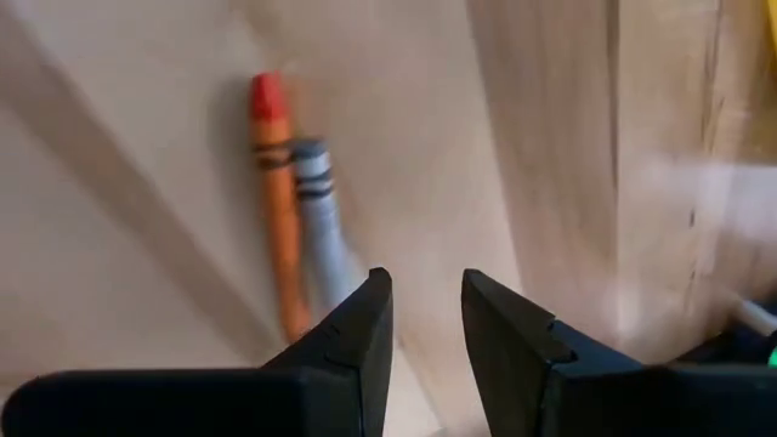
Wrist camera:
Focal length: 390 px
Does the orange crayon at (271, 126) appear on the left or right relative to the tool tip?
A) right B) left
B)

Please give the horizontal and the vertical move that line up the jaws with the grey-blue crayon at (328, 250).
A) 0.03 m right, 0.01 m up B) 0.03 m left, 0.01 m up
B)

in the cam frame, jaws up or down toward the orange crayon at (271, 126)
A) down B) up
B)

